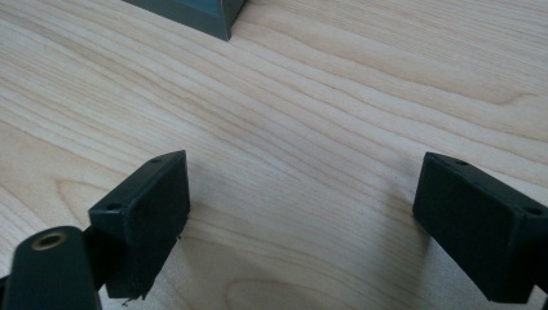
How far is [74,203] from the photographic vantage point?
10.3 cm

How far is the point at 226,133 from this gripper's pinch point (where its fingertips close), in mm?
32

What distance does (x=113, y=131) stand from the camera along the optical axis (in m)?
0.118

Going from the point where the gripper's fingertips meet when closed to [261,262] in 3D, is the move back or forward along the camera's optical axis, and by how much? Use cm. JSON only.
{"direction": "back", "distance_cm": 1.8}

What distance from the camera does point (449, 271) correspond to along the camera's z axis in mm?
92

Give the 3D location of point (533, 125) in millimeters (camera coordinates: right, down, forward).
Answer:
(110, -12, 118)

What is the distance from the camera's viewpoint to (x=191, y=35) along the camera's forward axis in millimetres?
144

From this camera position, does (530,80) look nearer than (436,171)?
No

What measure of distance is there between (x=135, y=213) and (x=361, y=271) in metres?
0.072

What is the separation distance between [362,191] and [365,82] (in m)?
0.054

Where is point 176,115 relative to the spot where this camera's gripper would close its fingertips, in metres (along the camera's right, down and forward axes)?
(-0.051, -0.023, 0.009)

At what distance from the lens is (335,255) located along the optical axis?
0.095 metres

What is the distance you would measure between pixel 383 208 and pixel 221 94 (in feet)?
0.269

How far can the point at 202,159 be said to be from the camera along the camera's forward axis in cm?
11.2

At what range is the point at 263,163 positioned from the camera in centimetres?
11.1

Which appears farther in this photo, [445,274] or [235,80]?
[235,80]

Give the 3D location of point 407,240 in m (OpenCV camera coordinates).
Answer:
(0.047, 0.030, 0.097)

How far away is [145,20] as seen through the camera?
0.150 meters

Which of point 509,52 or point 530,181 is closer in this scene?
point 530,181

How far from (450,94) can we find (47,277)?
0.149 meters

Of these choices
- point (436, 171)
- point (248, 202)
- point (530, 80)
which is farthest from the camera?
point (530, 80)

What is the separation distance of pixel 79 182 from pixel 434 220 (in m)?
0.124

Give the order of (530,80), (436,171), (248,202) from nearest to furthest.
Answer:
(436,171) < (248,202) < (530,80)

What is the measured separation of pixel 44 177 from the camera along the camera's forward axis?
0.353 feet

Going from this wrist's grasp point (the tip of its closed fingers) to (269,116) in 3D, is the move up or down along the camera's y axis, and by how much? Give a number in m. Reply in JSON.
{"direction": "up", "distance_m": 0.023}

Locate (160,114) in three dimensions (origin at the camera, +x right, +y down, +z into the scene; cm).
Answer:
(-4.9, -1.8, 12.2)

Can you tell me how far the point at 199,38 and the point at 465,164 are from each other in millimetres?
128
